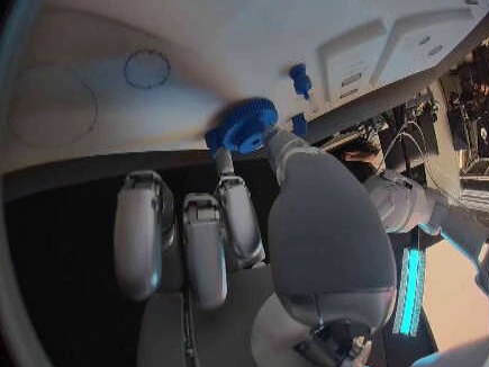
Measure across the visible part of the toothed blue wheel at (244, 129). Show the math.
True size ≈ 5.7 cm
Edges: (226, 148), (271, 102)
Apparent size = √((271 - 226)² + (148 - 102)²) = 64 px
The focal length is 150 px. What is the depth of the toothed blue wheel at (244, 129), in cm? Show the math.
Distance from the camera = focal length · true size / apparent size = 150 · 5.7 / 64 = 13.4 cm
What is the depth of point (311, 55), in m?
0.095
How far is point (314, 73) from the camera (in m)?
0.120
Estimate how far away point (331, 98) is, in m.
0.183
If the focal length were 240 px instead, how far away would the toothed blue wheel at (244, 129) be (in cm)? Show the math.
Distance from the camera = focal length · true size / apparent size = 240 · 5.7 / 64 = 21.4 cm
